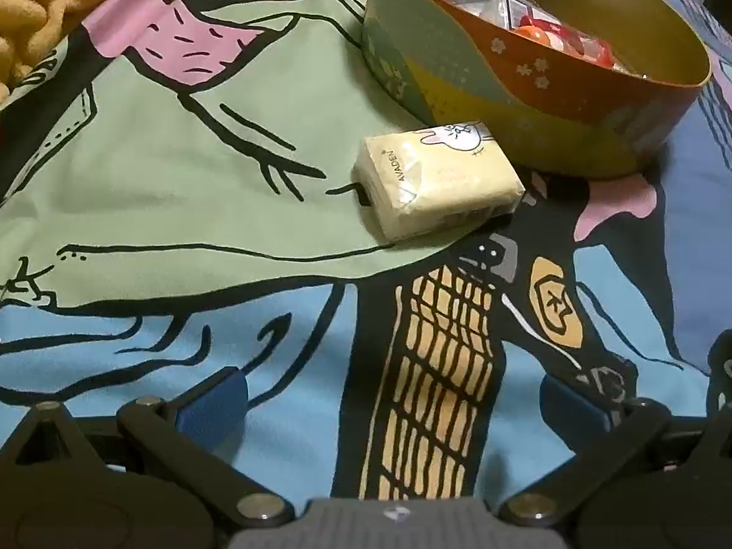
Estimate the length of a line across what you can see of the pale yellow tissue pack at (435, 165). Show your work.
Actual size: about 5.4 cm
Edges: (428, 128), (448, 229)
Size in pixels = sqrt((448 - 428)^2 + (229 - 128)^2) = 103 px
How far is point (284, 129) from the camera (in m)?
0.251
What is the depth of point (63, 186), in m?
0.199
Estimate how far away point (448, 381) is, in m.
0.181
